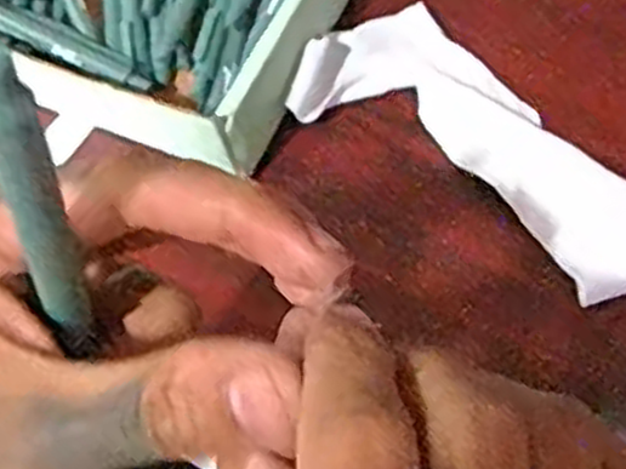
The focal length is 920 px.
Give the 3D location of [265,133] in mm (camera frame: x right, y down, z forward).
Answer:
(-21, -45, 412)

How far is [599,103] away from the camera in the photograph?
1.383ft

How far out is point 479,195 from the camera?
39.9cm

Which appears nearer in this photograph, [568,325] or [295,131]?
[568,325]

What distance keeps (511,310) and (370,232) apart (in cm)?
6.9

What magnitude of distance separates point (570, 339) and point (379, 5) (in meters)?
0.187

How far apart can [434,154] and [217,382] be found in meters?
0.252

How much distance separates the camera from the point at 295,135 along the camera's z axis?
0.417 m

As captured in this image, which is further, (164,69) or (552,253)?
(164,69)

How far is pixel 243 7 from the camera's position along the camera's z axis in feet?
1.425

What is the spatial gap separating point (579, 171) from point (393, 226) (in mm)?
85

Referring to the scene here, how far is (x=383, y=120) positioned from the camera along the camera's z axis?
1.376ft

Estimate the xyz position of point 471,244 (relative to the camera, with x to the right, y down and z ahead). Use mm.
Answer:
(68, 4, 390)

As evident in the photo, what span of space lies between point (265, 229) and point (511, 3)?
0.962 feet

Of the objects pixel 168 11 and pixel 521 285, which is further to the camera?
pixel 168 11

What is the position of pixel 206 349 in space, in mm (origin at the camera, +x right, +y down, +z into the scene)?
(-20, 22, 182)

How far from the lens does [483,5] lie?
44.2 centimetres

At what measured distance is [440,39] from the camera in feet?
1.388

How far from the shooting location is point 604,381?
1.209ft

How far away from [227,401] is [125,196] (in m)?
0.051

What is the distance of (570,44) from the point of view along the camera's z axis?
1.421 feet
